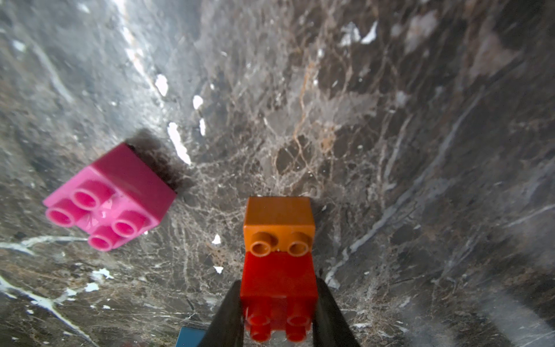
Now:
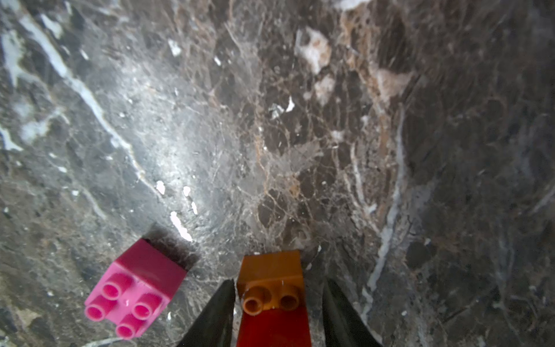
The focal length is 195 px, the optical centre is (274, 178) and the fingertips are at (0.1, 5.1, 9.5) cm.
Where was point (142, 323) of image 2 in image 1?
[122, 238]
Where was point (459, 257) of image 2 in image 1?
[432, 244]
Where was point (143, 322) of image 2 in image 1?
[123, 238]
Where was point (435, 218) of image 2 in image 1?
[436, 210]
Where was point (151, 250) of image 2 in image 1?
[137, 161]
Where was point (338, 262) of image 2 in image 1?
[335, 224]
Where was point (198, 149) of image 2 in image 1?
[228, 49]
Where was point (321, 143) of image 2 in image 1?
[379, 101]
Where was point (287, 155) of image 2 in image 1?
[336, 101]
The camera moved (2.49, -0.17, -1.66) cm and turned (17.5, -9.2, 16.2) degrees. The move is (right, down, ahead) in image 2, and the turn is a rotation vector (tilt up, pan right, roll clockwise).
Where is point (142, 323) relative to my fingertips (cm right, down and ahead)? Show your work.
Same point in image 1: (122, 238)
Lens distortion: small
Corrected for the turn = (122, 238) rotated by (-17.5, 9.2, -16.2) degrees = (177, 343)
Disparity in x = 177 - 142 = 35 px
Pixels from centre = 177 - 274 = -97 px
Depth = (focal length × move right - pixels from centre × move ahead) / disparity = (195 × 2.49 - (-97) × (-1.66)) / 35 = (485.55 - 161.02) / 35 = 324.53 / 35 = 9.3 cm
Right of the camera ≈ -6.3 cm
Down from the camera ≈ 6.5 cm
From the fingertips = (right, down, depth) - fingertips = (-6.3, 6.5, 9.3) - (0.1, 5.1, 9.5) = (-6.4, 1.4, -0.2) cm
If I closed now, would that point be between the fingertips? no
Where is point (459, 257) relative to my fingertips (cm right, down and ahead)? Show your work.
Same point in image 1: (432, 244)
Lens distortion: small
Corrected for the turn = (432, 244) rotated by (-17.5, 9.2, -16.2) degrees = (550, 268)
Disparity in x = 550 - 459 = 91 px
Pixels from centre = 550 - 274 = 276 px
Depth = (focal length × move right - pixels from centre × move ahead) / disparity = (195 × 2.49 - 276 × (-1.66)) / 91 = (485.55 - (-458.16)) / 91 = 943.71 / 91 = 10.4 cm
Right of the camera ≈ 9.9 cm
Down from the camera ≈ 3.9 cm
From the fingertips = (right, down, depth) - fingertips = (9.9, 3.9, 10.4) - (0.1, 5.1, 9.5) = (9.8, -1.2, 0.9) cm
If I closed now, would that point be between the fingertips? no
